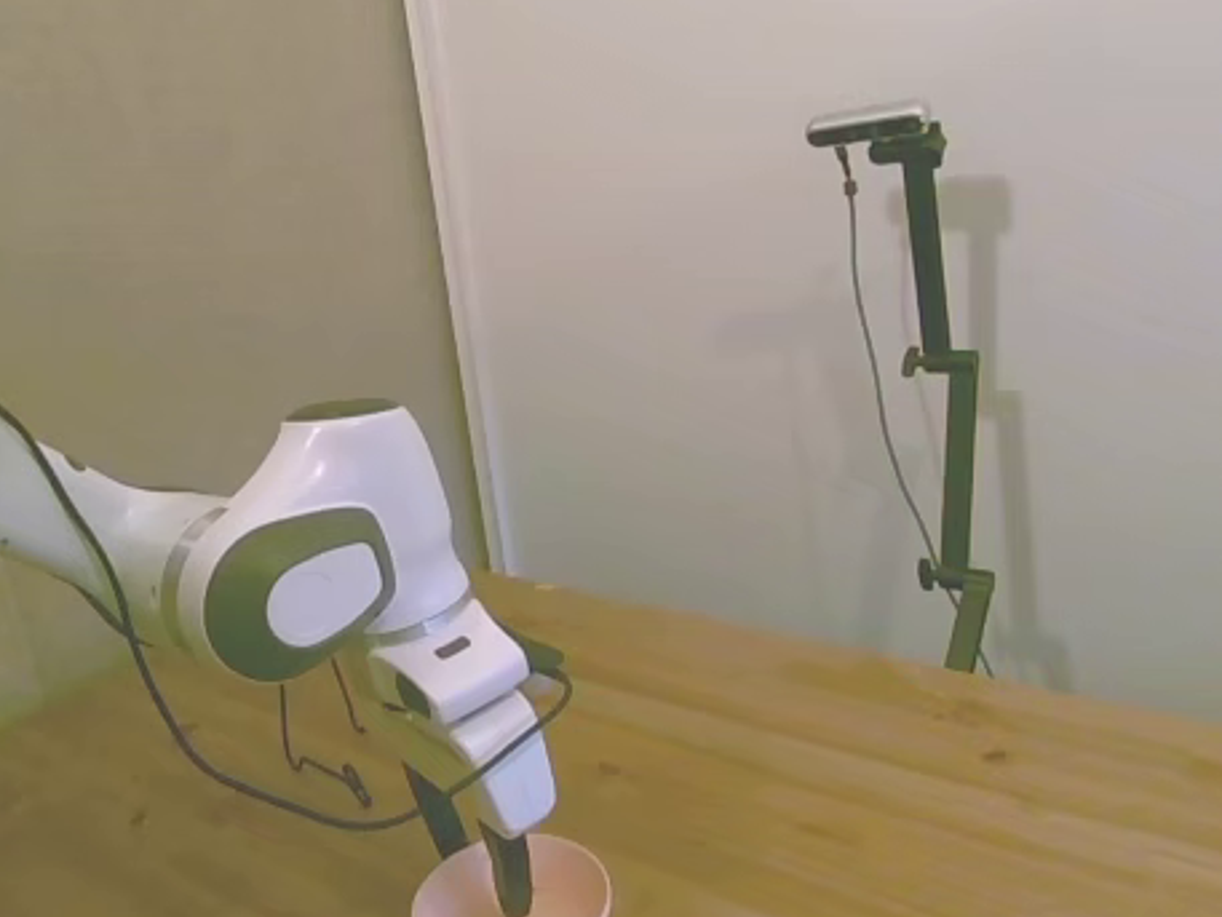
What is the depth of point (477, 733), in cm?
58.4
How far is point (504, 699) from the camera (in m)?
0.601
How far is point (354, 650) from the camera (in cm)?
62.7
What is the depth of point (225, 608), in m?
0.525
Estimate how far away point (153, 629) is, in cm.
58.4
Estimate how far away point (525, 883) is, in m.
0.660
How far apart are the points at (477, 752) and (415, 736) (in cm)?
10.2
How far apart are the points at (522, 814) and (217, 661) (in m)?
0.191
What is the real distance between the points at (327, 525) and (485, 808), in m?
0.197
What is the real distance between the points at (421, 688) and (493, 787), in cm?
6.8
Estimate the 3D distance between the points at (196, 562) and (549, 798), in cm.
24.0
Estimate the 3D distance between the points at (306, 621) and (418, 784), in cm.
23.7
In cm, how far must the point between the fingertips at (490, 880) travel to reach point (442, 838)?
4.6
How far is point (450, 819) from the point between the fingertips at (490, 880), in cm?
5.0
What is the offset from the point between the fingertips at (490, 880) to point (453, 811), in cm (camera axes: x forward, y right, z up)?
2.6, -2.7, 3.8
